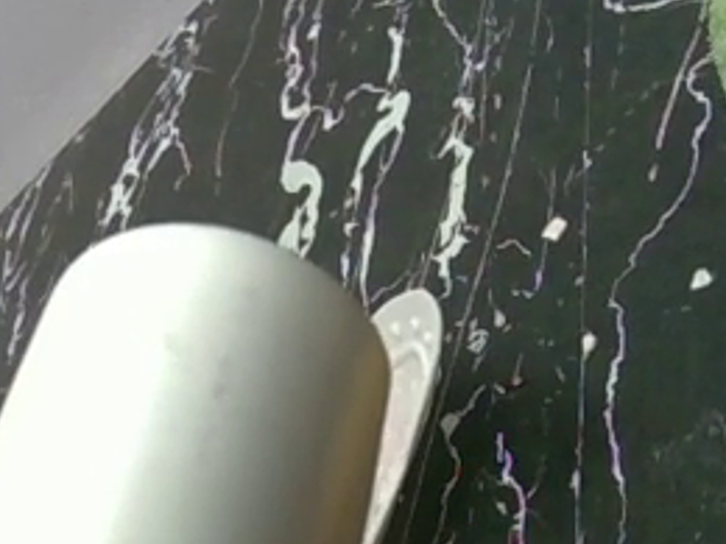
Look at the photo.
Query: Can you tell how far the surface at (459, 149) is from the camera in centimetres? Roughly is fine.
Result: 33cm.
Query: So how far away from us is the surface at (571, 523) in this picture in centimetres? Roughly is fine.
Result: 24cm.
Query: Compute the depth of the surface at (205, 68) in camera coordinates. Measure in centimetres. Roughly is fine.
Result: 53cm.
